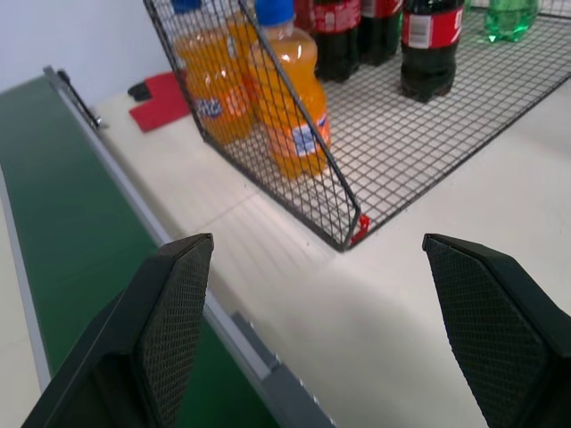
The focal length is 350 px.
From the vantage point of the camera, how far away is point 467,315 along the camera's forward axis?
0.266 feet

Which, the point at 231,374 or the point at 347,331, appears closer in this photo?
the point at 231,374

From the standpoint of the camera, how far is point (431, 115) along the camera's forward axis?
385 mm

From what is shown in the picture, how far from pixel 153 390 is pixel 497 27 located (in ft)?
1.837

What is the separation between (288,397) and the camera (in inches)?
5.85

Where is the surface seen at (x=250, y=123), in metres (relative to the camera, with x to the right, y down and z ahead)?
(-0.042, -0.110, 0.419)

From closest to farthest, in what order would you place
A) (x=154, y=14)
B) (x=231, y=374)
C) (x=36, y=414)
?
(x=36, y=414) → (x=231, y=374) → (x=154, y=14)

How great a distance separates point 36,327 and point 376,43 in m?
0.463

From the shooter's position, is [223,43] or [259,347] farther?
[223,43]

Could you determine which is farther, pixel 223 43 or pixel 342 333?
pixel 223 43

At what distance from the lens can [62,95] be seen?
1.484ft

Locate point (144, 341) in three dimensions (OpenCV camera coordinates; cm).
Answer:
(-2.4, 2.1, 5.9)

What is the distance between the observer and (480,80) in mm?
416

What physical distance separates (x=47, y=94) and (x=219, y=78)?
0.260 metres

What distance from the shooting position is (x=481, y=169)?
0.315 metres

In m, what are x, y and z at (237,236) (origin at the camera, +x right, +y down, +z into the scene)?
(-0.043, 0.019, 0.318)

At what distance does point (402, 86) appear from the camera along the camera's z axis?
407mm

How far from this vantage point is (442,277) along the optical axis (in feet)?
0.311

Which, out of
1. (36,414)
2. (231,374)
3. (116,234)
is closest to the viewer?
(36,414)

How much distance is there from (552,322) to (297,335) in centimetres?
19.6

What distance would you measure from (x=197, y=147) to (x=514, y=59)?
404mm

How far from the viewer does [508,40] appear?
460 mm

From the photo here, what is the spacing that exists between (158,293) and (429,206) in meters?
0.273
